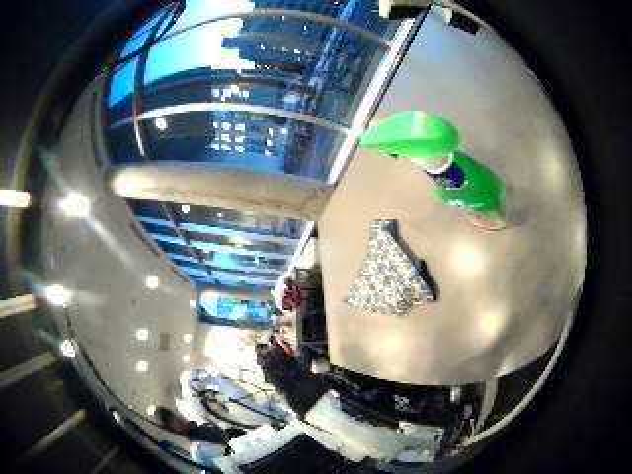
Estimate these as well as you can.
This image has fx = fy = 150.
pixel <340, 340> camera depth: 60.2 centimeters
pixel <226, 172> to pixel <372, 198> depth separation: 95.5 centimeters
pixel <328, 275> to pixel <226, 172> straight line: 160.4 centimeters
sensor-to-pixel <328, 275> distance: 85.5 centimeters
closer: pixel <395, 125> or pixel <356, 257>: pixel <395, 125>
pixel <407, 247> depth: 37.1 centimeters
